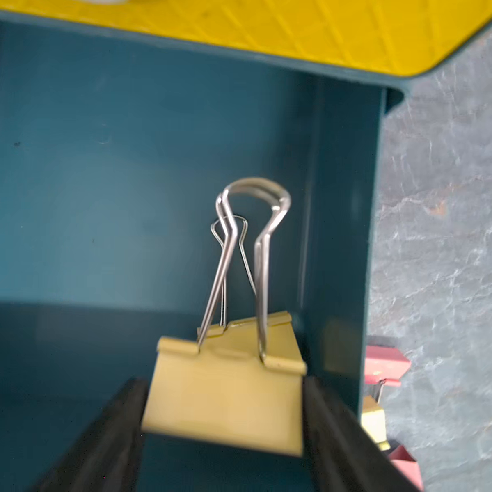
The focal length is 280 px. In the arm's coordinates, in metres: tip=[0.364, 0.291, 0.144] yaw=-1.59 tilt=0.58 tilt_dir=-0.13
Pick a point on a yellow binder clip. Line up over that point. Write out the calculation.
Yellow binder clip: at (227, 396)
Going straight down, the gripper lands at: (224, 397)
Offset right in the image: about 0.001 m
Offset up in the image: about 0.004 m
Image right, in the arm's axes = (cos(yaw), sin(yaw)) = (cos(-1.59), sin(-1.59)) = (-0.019, -1.000)
Image up, in the arm's axes = (-sin(yaw), cos(yaw)) = (1.000, -0.019)
Move = offset right * image right + offset up * image up = 0.001 * (-0.019, -1.000) + 0.004 * (1.000, -0.019) = (0.004, -0.001) m
New position = tip + move = (0.364, 0.291) + (0.004, -0.001) = (0.368, 0.290) m
Distance to move = sqrt(0.004^2 + (-0.001)^2) = 0.004 m
Lined up already (within 0.02 m)? 0.004 < 0.02, so yes
